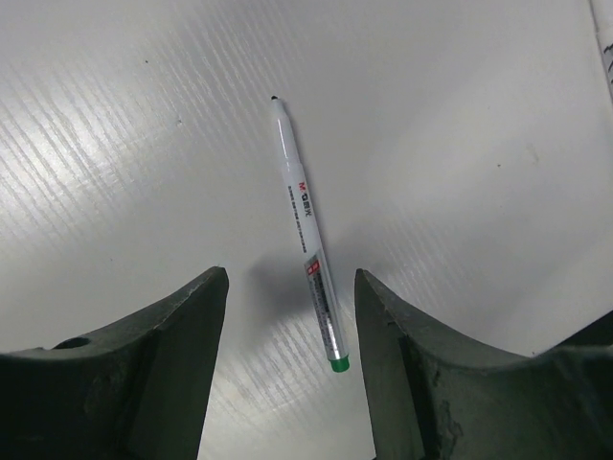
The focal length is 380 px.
**Question:** Suppose the image is a map with north at the top. Is the white pen at (316, 267) north of the light green cap at (339, 364)?
**Answer:** yes

**Question:** If the picture loses rows of pixels from its bottom, does the light green cap at (339, 364) outlast the white pen at (316, 267)?
**Answer:** no

